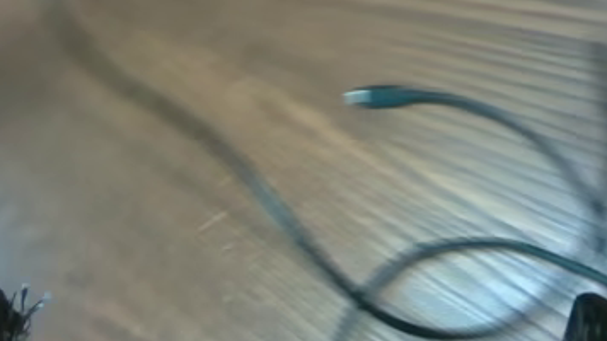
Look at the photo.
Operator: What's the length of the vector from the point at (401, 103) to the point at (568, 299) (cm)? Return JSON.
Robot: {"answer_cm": 12.9}
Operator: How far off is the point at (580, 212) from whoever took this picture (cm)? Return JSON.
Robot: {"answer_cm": 26.6}
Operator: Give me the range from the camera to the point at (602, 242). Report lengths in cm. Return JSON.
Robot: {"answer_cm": 25.9}
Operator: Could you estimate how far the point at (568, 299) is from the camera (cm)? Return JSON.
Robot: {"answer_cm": 25.9}
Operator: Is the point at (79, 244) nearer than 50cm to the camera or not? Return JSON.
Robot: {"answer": true}
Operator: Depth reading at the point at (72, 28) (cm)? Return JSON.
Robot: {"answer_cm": 44.0}
